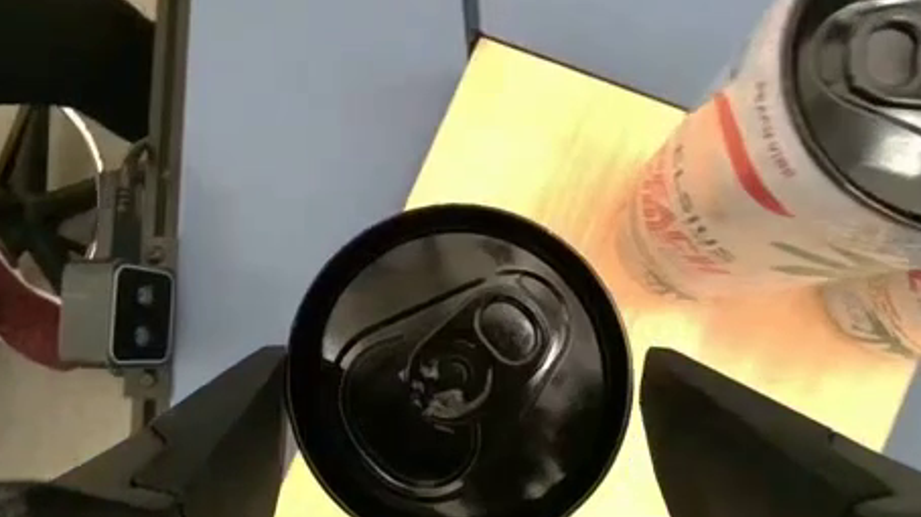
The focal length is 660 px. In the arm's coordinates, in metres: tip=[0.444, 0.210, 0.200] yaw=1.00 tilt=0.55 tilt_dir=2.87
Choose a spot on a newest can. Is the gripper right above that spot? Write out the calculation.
Newest can: pixel (455, 376)
Going straight down, the gripper lands at: (478, 377)
Error right in the image ≈ -0.004 m
Error up in the image ≈ 0.001 m
Image right, in the arm's axes = (cos(yaw), sin(yaw)) = (cos(1.00), sin(1.00)) = (0.540, 0.841)
Image up, in the arm's axes = (-sin(yaw), cos(yaw)) = (-0.841, 0.540)
Move = error right × image right + error up × image up = -0.004 × (0.540, 0.841) + 0.001 × (-0.841, 0.540) = (-0.003, -0.003) m
Target = tip + move = (0.444, 0.210) + (-0.003, -0.003) = (0.441, 0.207) m
Length of the move = √((-0.003)² + (-0.003)²) = 0.004 m
Lined up (within 0.02 m)? 0.004 < 0.02, so yes
